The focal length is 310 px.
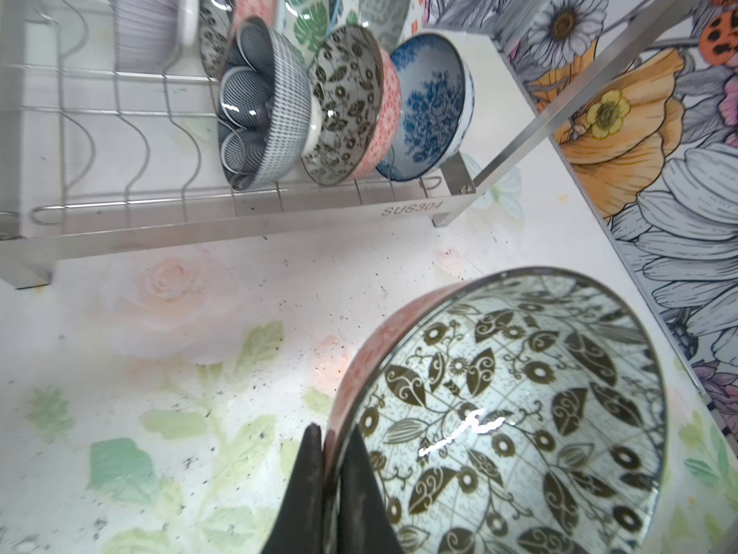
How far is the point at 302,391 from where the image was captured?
0.256 meters

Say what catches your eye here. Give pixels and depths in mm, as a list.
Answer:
- blue floral bowl (427,105): 326 mm

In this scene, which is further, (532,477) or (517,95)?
(517,95)

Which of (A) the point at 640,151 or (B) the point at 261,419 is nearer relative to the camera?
(B) the point at 261,419

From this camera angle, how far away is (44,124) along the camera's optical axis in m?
0.237

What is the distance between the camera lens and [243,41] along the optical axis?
0.746ft

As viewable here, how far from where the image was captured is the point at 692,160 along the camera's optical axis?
1.575 ft

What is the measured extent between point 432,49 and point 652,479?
0.304 meters

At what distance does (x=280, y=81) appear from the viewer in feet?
0.612

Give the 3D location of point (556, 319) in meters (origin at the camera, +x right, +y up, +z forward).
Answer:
(0.068, -0.015, 0.125)

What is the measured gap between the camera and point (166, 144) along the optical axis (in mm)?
275

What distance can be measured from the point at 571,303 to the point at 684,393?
47.3cm

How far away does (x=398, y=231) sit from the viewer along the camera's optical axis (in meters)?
0.351

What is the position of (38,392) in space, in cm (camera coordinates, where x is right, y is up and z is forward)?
(-22.4, -7.4, 18.7)

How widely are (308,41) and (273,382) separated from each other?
340mm

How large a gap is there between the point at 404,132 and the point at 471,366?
273 millimetres

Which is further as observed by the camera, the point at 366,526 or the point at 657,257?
the point at 657,257

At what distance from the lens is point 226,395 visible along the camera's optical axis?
232mm
